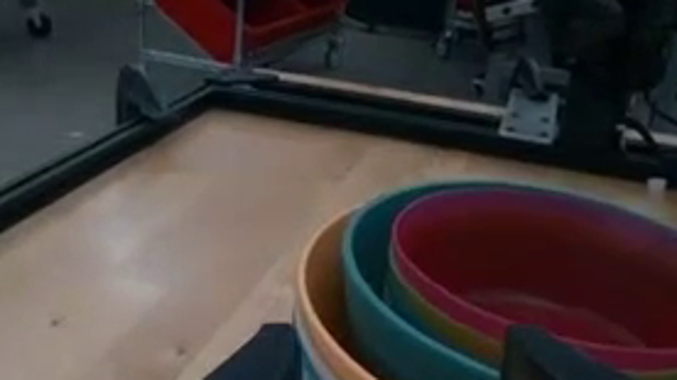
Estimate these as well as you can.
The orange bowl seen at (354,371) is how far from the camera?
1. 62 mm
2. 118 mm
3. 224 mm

3

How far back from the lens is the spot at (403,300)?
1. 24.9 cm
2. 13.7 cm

1

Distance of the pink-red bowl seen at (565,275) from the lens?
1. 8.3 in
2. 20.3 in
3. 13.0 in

3

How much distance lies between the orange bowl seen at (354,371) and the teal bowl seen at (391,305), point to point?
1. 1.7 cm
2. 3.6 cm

2

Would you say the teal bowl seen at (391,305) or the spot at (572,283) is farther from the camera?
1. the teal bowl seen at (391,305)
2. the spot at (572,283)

2

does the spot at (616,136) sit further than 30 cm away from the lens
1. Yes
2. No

1

